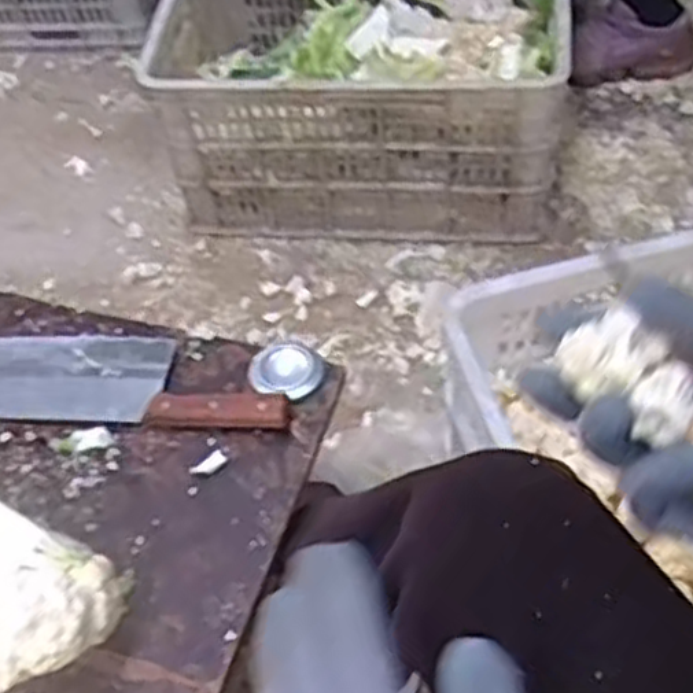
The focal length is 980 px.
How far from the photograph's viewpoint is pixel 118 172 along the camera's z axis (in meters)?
1.544

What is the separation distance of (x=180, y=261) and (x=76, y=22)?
0.608 metres

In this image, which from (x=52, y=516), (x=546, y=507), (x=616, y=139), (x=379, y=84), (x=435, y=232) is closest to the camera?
(x=546, y=507)

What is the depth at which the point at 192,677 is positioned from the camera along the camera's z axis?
70.2cm

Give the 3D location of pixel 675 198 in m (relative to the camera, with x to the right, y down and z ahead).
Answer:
(0.468, -0.211, 1.414)

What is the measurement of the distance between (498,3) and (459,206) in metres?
0.331

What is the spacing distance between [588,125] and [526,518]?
1153mm

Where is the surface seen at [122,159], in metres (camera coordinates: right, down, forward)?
(-0.358, -0.299, 1.561)

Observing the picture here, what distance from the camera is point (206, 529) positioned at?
78.5cm

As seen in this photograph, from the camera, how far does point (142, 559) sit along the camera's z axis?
30.36 inches

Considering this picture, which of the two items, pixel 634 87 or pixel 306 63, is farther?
pixel 634 87

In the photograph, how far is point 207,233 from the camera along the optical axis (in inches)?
56.46

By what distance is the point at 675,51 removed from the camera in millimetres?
1557

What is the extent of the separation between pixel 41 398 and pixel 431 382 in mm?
533

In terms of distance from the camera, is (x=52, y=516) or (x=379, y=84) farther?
(x=379, y=84)

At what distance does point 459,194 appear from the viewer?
4.378 feet

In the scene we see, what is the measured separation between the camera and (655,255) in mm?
1063

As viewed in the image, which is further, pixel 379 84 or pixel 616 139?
pixel 616 139

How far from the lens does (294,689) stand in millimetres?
373

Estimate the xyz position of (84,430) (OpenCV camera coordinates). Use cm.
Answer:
(-23.0, 7.3, 85.1)

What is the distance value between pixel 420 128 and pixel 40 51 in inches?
34.37

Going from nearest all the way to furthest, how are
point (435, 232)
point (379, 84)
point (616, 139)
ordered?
point (379, 84) < point (435, 232) < point (616, 139)

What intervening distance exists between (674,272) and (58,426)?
657 millimetres
